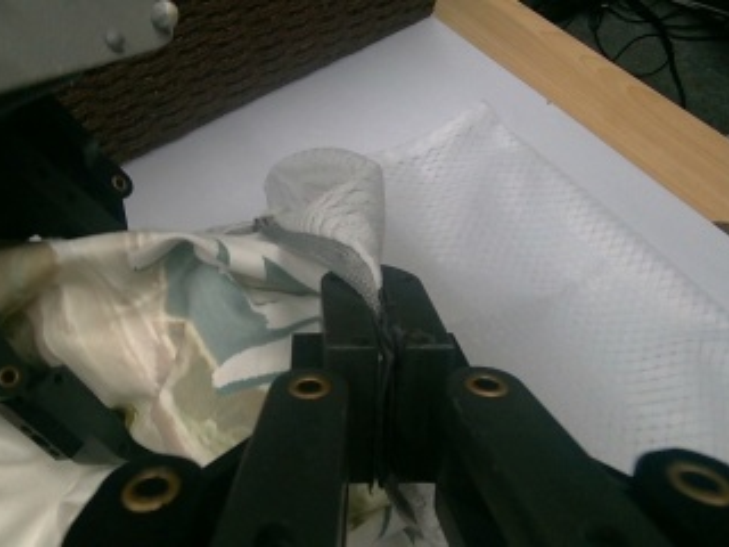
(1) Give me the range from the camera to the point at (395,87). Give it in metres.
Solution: 0.369 m or so.
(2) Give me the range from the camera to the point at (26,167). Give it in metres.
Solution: 0.128 m or so.
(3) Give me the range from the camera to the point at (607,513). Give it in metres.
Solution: 0.051 m or so.
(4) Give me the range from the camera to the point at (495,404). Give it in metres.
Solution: 0.069 m or so.
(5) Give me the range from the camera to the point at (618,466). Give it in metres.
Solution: 0.240 m or so.
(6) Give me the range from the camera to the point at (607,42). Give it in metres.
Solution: 1.441 m or so.
